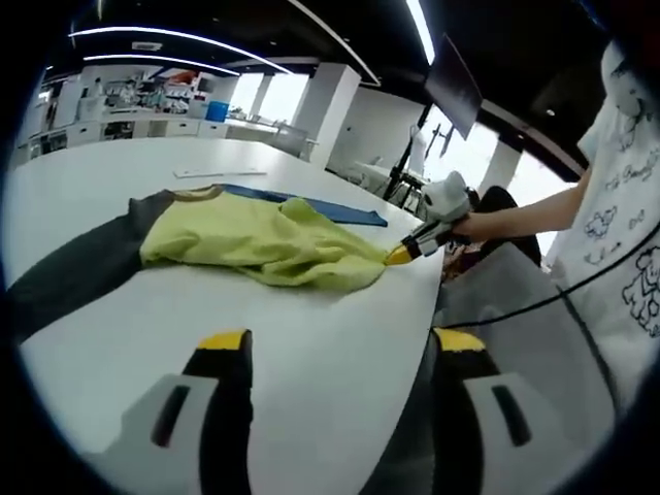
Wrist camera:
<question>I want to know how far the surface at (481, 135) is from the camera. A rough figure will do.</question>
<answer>The camera is 354 cm from the surface at (481, 135).</answer>
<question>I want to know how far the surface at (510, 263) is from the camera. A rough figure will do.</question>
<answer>The camera is 27 cm from the surface at (510, 263).</answer>
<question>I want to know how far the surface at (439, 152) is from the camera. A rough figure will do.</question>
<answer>The camera is 185 cm from the surface at (439, 152).</answer>
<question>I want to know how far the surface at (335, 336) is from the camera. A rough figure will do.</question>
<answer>The camera is 21 cm from the surface at (335, 336).</answer>
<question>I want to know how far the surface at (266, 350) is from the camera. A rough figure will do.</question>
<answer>The camera is 17 cm from the surface at (266, 350).</answer>
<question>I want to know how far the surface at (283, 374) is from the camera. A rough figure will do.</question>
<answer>The camera is 15 cm from the surface at (283, 374).</answer>
